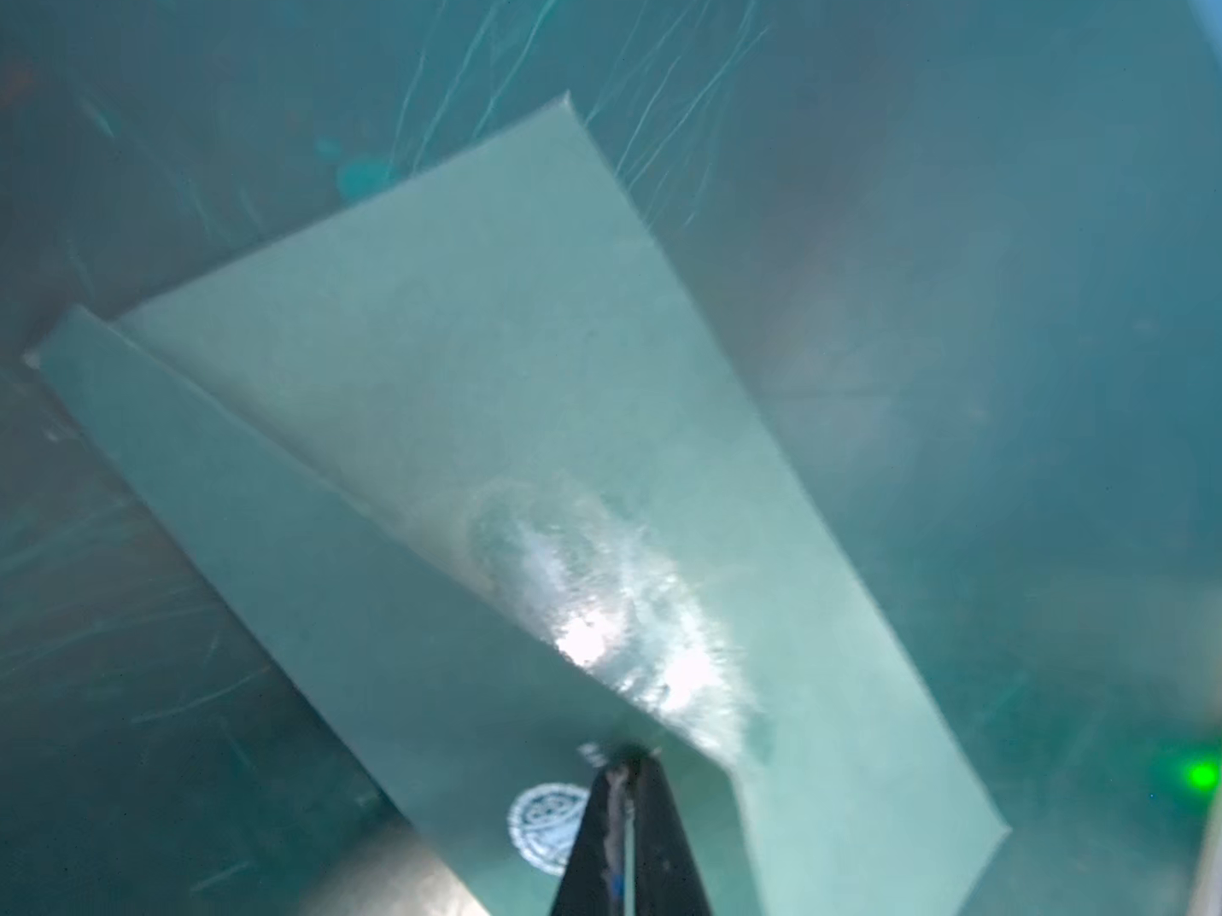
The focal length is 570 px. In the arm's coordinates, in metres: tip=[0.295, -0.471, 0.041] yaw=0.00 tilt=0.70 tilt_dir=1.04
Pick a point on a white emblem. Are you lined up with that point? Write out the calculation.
White emblem: pixel (543, 822)
Going straight down, the gripper lands at: (579, 715)
Error right in the image ≈ -0.007 m
Error up in the image ≈ -0.018 m
Image right, in the arm's axes = (cos(yaw), sin(yaw)) = (cos(0.00), sin(0.00)) = (1.000, 0.000)
Image up, in the arm's axes = (-sin(yaw), cos(yaw)) = (0.000, 1.000)
Move = error right · image right + error up · image up = -0.007 · (1.000, 0.000) + (-0.018) · (0.000, 1.000) = (-0.007, -0.018) m
Goal = tip + move = (0.295, -0.471) + (-0.007, -0.018) = (0.288, -0.489) m
Length of the move = √((-0.007)² + (-0.018)²) = 0.019 m
Lined up (within 0.02 m)? 0.019 < 0.02, so yes
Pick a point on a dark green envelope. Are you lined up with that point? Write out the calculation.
Dark green envelope: pixel (487, 389)
Going straight down, the gripper lands at: (579, 715)
Error right in the image ≈ -0.021 m
Error up in the image ≈ 0.064 m
Image right, in the arm's axes = (cos(yaw), sin(yaw)) = (cos(0.00), sin(0.00)) = (1.000, 0.000)
Image up, in the arm's axes = (-sin(yaw), cos(yaw)) = (0.000, 1.000)
Move = error right · image right + error up · image up = -0.021 · (1.000, 0.000) + 0.064 · (0.000, 1.000) = (-0.021, 0.064) m
Goal = tip + move = (0.295, -0.471) + (-0.021, 0.064) = (0.274, -0.407) m
Length of the move = √((-0.021)² + 0.064²) = 0.067 m
Lined up (within 0.02 m)? 0.067 ≥ 0.02, so no
